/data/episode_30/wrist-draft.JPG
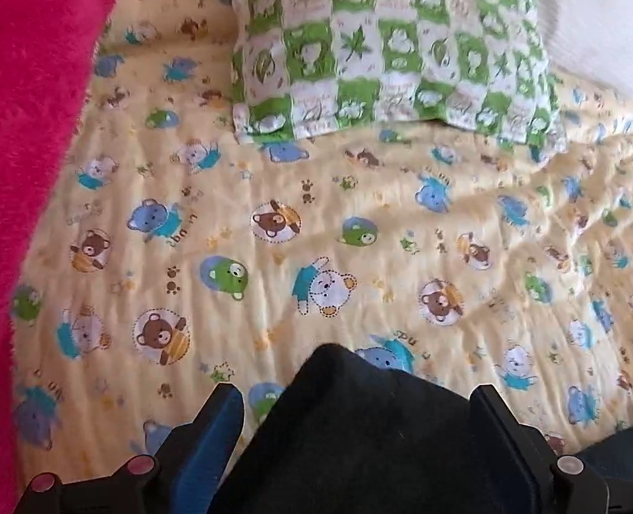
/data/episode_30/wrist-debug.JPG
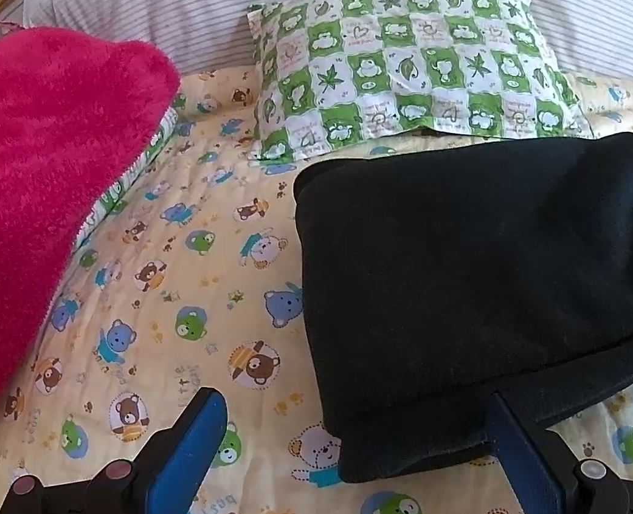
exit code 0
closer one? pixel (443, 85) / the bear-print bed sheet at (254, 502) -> the bear-print bed sheet at (254, 502)
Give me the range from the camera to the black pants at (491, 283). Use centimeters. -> 13.8 cm
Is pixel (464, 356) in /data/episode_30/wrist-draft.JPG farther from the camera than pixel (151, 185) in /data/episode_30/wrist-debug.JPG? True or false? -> false
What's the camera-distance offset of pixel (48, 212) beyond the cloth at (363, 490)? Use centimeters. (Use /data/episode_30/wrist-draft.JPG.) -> 6.4 cm
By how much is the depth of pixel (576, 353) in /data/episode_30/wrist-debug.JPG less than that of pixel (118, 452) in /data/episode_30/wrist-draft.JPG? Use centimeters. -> 2.3 cm
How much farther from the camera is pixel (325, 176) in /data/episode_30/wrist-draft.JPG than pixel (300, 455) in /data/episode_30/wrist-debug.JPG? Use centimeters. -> 9.3 cm
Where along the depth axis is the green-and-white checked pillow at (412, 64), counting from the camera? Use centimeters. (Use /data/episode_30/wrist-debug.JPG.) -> 31.7 cm
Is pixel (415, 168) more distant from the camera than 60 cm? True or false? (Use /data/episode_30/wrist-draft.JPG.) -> false
